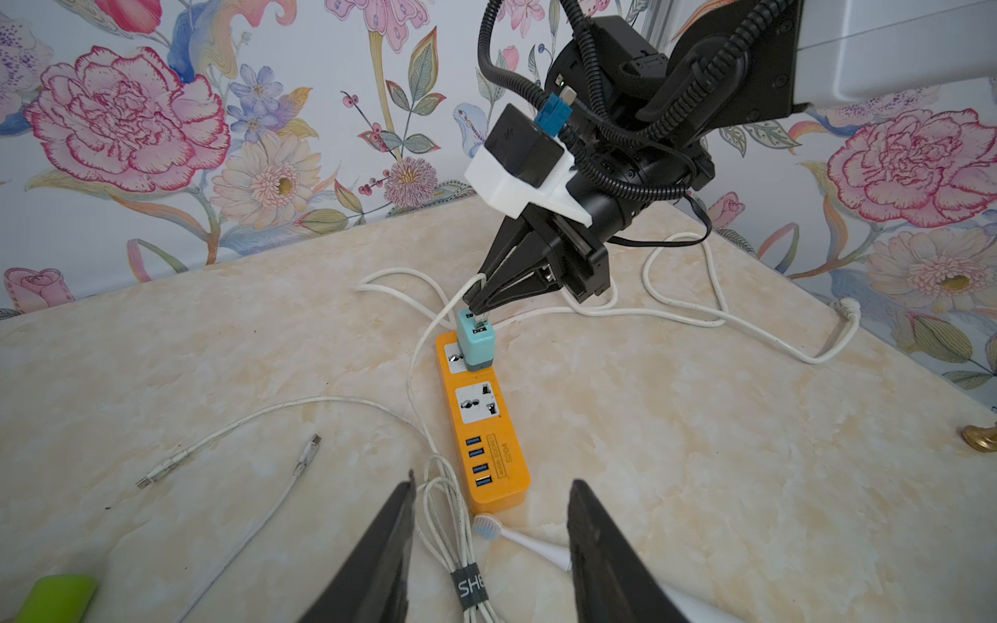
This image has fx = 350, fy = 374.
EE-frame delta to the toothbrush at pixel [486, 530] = 0.6 centimeters to the left, 18.3 centimeters down, 10.6 centimeters forward
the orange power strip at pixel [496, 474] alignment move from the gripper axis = 0.2 centimeters to the right, 14.7 centimeters down
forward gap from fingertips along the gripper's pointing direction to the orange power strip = 12.5 centimeters
